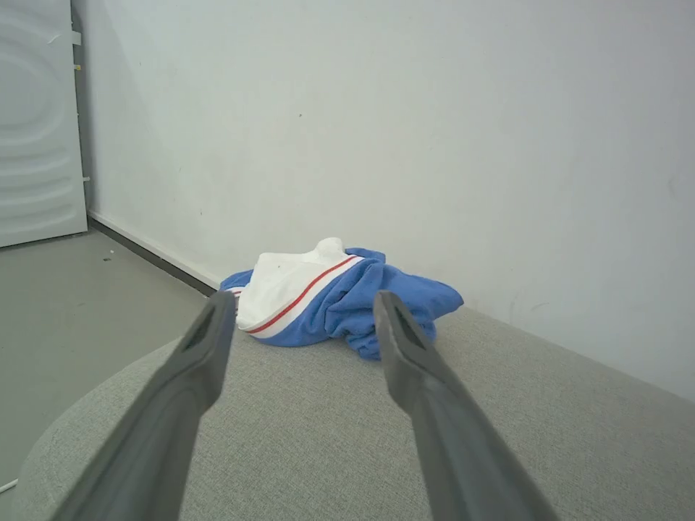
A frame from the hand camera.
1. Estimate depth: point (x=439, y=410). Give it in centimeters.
approximately 6.8 centimeters
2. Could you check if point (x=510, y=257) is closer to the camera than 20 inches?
no
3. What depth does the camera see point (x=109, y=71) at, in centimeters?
approximately 102.0 centimeters
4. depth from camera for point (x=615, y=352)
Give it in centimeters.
approximately 59.5 centimeters
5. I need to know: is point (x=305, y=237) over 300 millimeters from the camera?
yes
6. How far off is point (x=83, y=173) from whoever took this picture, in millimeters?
approximately 1177 millimeters
